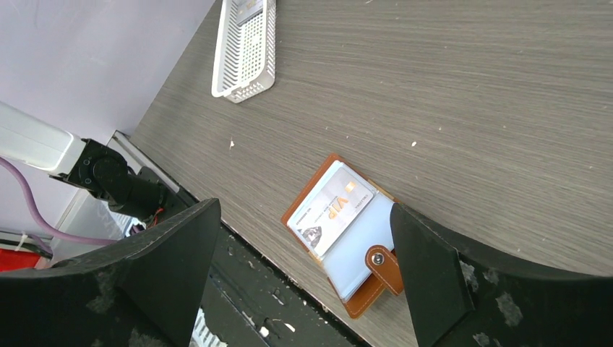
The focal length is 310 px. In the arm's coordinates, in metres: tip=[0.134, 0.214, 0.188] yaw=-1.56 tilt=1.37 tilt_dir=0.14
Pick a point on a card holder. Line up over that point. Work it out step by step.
Card holder: at (379, 264)
Spot straight below the gripper: (388, 255)
Error right in the image ≈ -0.008 m
Error up in the image ≈ -0.006 m
Image right, in the arm's axes = (cos(yaw), sin(yaw)) = (cos(-1.56), sin(-1.56)) = (0.011, -1.000)
Image up, in the arm's axes = (-sin(yaw), cos(yaw)) = (1.000, 0.011)
Move = error right × image right + error up × image up = -0.008 × (0.011, -1.000) + (-0.006) × (1.000, 0.011) = (-0.006, 0.008) m
Goal = tip + move = (0.134, 0.214) + (-0.006, 0.008) = (0.128, 0.222) m
Distance to move = √((-0.006)² + 0.008²) = 0.010 m
Lined up already (within 0.02 m)? 0.010 < 0.02, so yes
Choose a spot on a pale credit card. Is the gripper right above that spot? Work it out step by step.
Pale credit card: at (339, 202)
Spot straight below the gripper: (388, 255)
Error right in the image ≈ -0.061 m
Error up in the image ≈ 0.069 m
Image right, in the arm's axes = (cos(yaw), sin(yaw)) = (cos(-1.56), sin(-1.56)) = (0.011, -1.000)
Image up, in the arm's axes = (-sin(yaw), cos(yaw)) = (1.000, 0.011)
Move = error right × image right + error up × image up = -0.061 × (0.011, -1.000) + 0.069 × (1.000, 0.011) = (0.068, 0.062) m
Goal = tip + move = (0.134, 0.214) + (0.068, 0.062) = (0.202, 0.276) m
Distance to move = √(0.068² + 0.062²) = 0.092 m
Lined up (within 0.02 m)? 0.092 ≥ 0.02, so no
